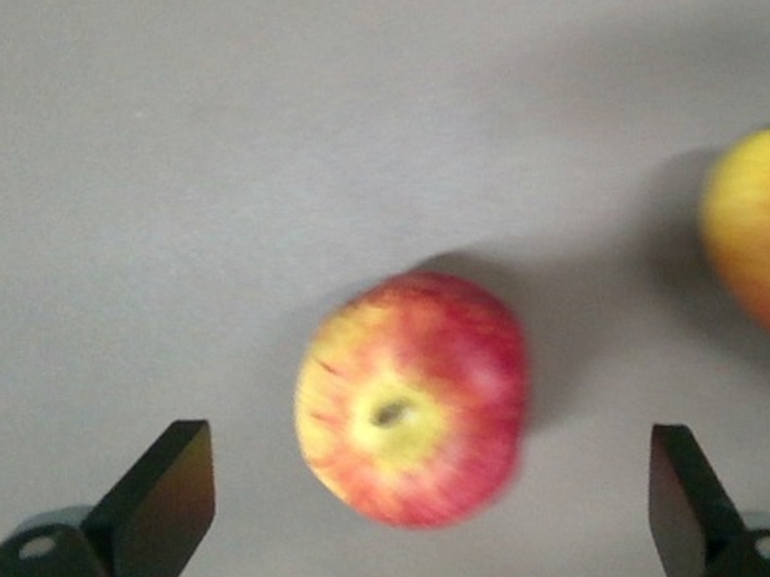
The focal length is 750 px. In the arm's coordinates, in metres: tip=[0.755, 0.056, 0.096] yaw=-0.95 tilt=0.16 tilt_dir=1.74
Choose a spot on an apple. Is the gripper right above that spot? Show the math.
Apple: at (414, 374)
Where the gripper would land: (458, 411)
Error right in the image ≈ -0.011 m
Error up in the image ≈ 0.010 m
Image right, in the arm's axes = (cos(yaw), sin(yaw)) = (cos(-0.95), sin(-0.95)) = (0.582, -0.813)
Image up, in the arm's axes = (-sin(yaw), cos(yaw)) = (0.813, 0.582)
Move = error right × image right + error up × image up = -0.011 × (0.582, -0.813) + 0.010 × (0.813, 0.582) = (0.002, 0.015) m
Target = tip + move = (0.755, 0.056) + (0.002, 0.015) = (0.757, 0.071) m
Length of the move = √(0.002² + 0.015²) = 0.015 m
Lined up (within 0.02 m)? 0.015 < 0.02, so yes
